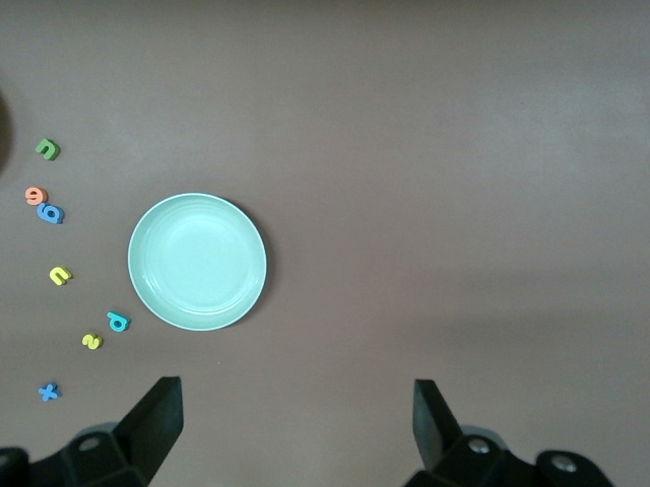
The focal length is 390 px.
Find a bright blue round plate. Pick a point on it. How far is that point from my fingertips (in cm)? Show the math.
Where the fingertips would meet: at (301, 388), depth ≈ 16.4 cm
Bright blue round plate: at (197, 256), depth ≈ 57.4 cm
Forward = object depth - fingertip depth = 57.4 - 16.4 = 41.0 cm
Right of the fingertips ≈ -17.9 cm
Down from the fingertips ≈ -4.4 cm
Distance = sqrt(forward^2 + right^2 + down^2) = sqrt(41.0^2 + (-17.9)^2 + (-4.4)^2) = 45.0 cm
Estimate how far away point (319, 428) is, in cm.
61.1
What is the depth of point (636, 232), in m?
0.557
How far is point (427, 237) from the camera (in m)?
0.566
